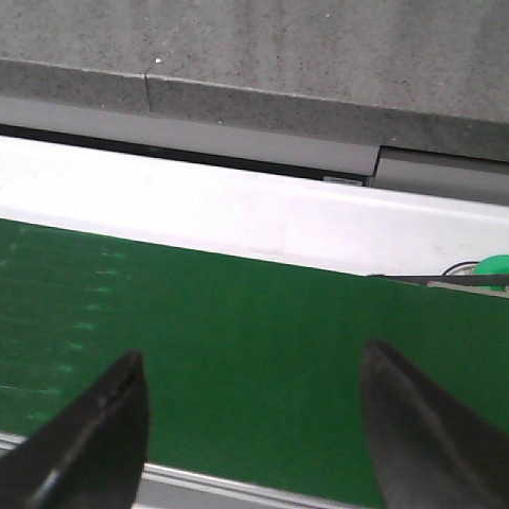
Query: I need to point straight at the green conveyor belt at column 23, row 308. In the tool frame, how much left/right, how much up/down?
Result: left: 14.6 cm / down: 8.5 cm
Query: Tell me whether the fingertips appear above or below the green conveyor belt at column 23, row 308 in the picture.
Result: below
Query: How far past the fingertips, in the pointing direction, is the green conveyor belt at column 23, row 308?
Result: approx. 19.8 cm
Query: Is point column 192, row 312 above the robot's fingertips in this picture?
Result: yes
